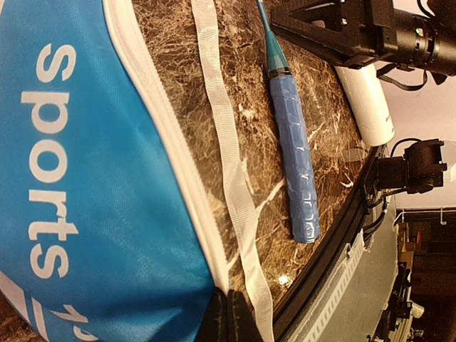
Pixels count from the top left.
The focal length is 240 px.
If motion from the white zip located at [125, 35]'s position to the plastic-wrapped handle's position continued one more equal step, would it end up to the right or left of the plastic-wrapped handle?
right
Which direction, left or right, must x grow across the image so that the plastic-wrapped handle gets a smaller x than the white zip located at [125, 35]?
left
